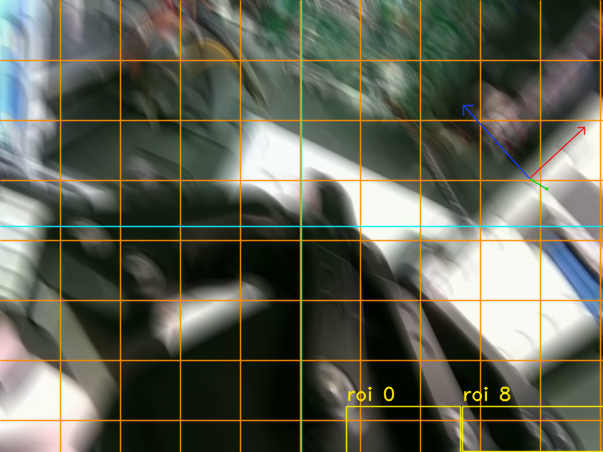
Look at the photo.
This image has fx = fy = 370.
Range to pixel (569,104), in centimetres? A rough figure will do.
about 18 cm

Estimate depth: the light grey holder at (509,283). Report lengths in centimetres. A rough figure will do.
about 45 cm

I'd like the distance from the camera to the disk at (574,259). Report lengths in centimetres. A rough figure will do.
about 33 cm

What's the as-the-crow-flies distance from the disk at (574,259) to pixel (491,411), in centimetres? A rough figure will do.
about 32 cm

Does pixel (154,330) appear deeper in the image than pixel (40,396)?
nope

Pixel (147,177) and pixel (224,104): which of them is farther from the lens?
pixel (224,104)

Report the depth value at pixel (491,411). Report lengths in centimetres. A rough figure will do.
about 9 cm

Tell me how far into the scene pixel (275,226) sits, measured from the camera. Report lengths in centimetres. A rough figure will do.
about 11 cm

